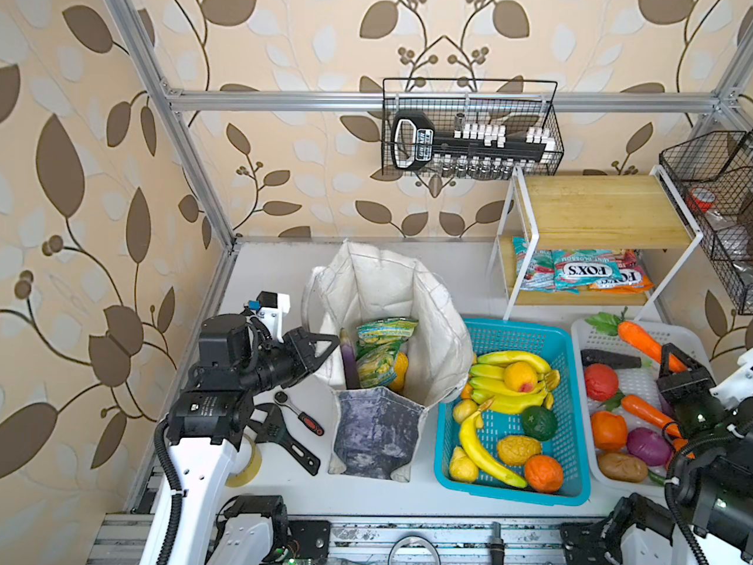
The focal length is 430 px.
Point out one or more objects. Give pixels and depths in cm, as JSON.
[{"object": "black socket tool set", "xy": [477, 149], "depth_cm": 84.3}, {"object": "white wooden two-tier shelf", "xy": [565, 241], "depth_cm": 76.2}, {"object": "red handled small screwdriver", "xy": [303, 417], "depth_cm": 89.3}, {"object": "single yellow banana", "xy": [467, 433], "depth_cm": 80.5}, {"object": "yellow lemon", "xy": [466, 407], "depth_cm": 86.0}, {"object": "Fox's candy bag", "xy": [579, 271], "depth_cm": 88.2}]
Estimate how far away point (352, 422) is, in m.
0.697
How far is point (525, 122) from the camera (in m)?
0.960
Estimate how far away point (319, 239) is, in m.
1.252
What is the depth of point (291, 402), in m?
0.924
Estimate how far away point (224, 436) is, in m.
0.488
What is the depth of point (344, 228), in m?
1.235
